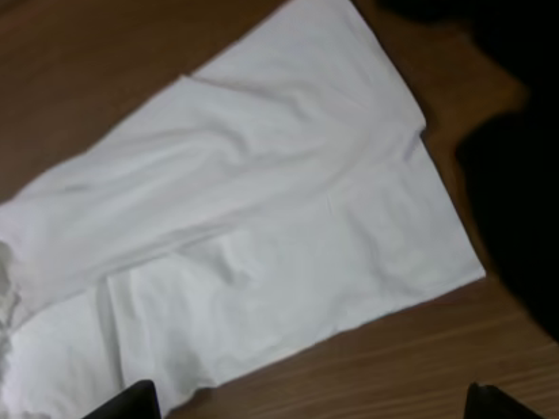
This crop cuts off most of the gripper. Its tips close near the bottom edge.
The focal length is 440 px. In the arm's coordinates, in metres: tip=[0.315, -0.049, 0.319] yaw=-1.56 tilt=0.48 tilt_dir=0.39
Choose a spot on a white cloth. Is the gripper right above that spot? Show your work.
White cloth: at (248, 227)
Where the gripper would land: (389, 283)
Error right in the picture ~ -0.143 m
Error up in the picture ~ 0.056 m
Picture right, in the arm's axes = (cos(yaw), sin(yaw)) = (cos(-1.56), sin(-1.56)) = (0.011, -1.000)
Picture up, in the arm's axes = (-sin(yaw), cos(yaw)) = (1.000, 0.011)
Move = error right * picture right + error up * picture up = -0.143 * (0.011, -1.000) + 0.056 * (1.000, 0.011) = (0.054, 0.144) m
New position = tip + move = (0.315, -0.049) + (0.054, 0.144) = (0.369, 0.095) m
Distance to move = sqrt(0.054**2 + 0.144**2) = 0.154 m
Lined up (within 0.02 m)? 0.154 >= 0.02, so no
